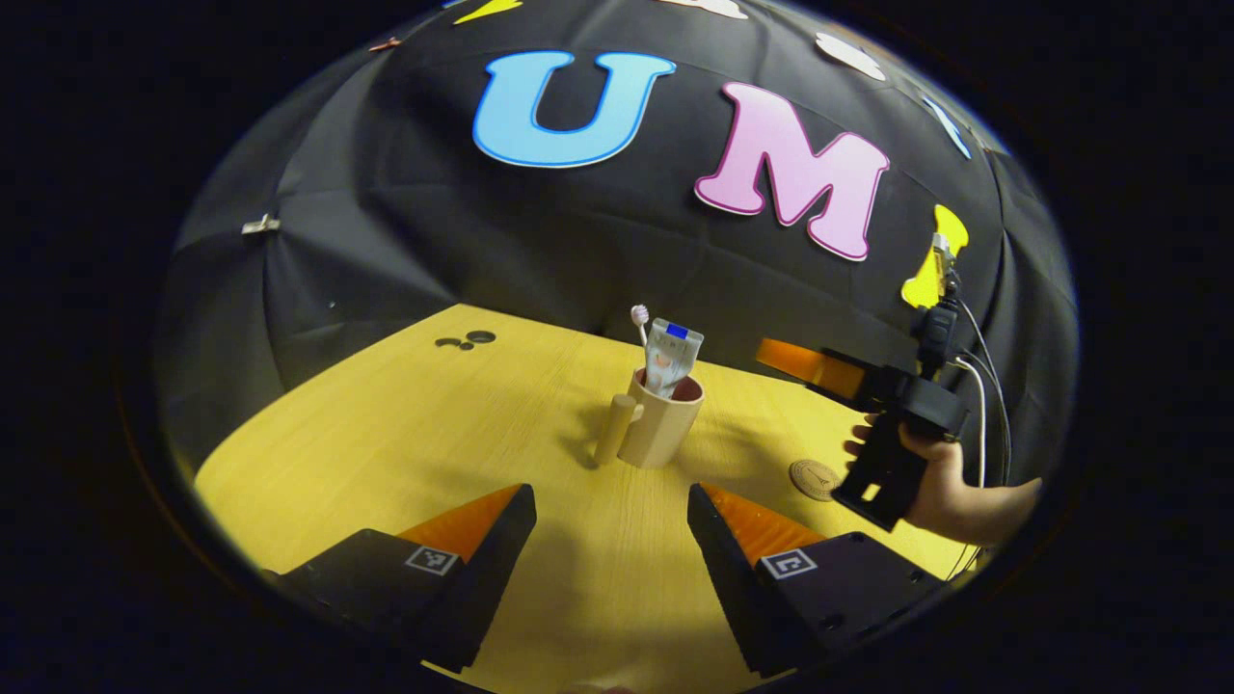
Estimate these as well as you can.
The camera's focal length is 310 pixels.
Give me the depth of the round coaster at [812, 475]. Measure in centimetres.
32.0 centimetres
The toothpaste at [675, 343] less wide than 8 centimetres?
Yep
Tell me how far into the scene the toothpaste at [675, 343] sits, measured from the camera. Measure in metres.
0.264 metres
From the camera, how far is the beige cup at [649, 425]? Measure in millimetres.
279 millimetres
